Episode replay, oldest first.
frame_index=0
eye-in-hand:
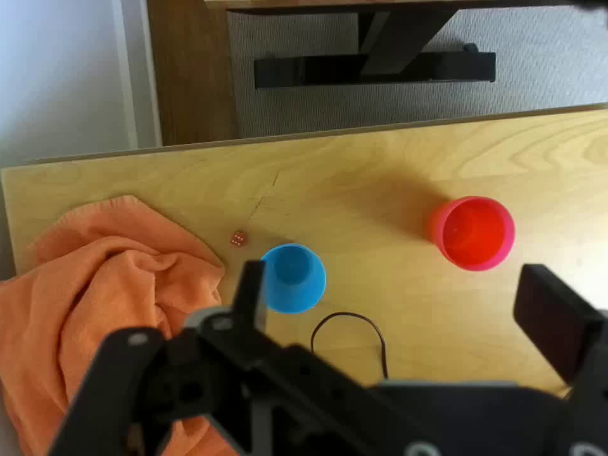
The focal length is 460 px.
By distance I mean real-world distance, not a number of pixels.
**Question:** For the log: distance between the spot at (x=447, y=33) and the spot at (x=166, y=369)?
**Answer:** 139.1 cm.

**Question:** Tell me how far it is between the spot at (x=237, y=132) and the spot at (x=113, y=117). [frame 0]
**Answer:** 37.0 cm.

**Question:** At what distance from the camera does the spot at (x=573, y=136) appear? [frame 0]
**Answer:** 55.9 cm.

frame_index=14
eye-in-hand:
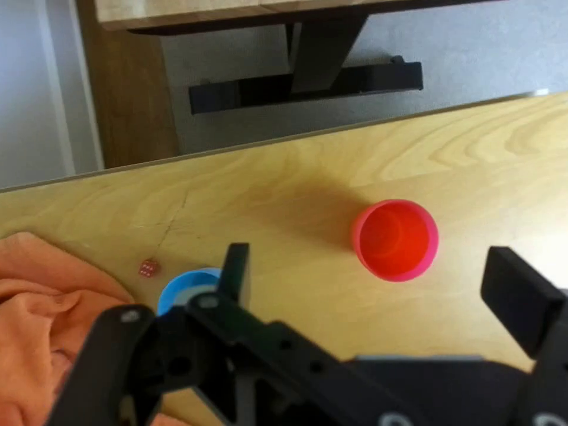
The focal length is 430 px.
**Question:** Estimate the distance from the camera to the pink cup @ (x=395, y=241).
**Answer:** 48.5 cm.

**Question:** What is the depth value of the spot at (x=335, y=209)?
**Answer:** 50.0 cm.

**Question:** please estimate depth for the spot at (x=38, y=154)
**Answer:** 93.2 cm.

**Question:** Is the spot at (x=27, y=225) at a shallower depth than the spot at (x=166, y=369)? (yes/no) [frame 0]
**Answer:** No.

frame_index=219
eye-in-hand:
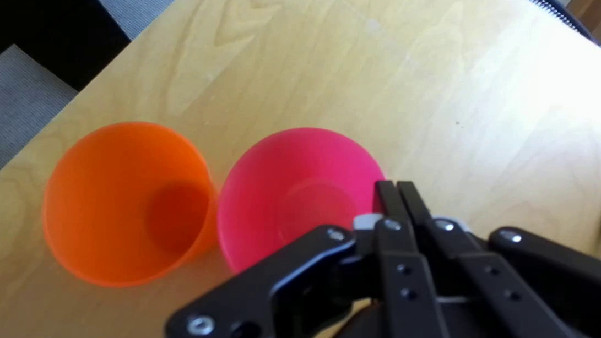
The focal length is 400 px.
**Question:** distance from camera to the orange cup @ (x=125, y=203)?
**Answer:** 24.2 cm.

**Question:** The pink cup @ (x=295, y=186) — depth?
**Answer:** 19.0 cm.

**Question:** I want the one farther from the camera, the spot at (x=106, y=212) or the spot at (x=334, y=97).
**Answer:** The spot at (x=334, y=97).

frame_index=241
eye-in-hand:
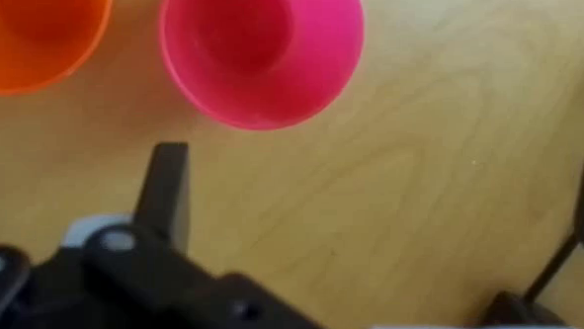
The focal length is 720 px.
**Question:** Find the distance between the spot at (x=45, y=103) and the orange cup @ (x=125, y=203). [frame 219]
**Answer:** 107.4 cm.

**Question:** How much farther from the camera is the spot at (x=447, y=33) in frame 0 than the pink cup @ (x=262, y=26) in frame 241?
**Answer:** 96.0 cm.

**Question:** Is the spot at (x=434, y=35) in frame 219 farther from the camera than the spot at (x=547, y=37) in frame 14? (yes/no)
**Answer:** No.

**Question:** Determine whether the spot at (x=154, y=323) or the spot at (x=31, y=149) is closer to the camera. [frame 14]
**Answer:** The spot at (x=154, y=323).

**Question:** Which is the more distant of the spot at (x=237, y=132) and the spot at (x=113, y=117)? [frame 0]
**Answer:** The spot at (x=237, y=132).

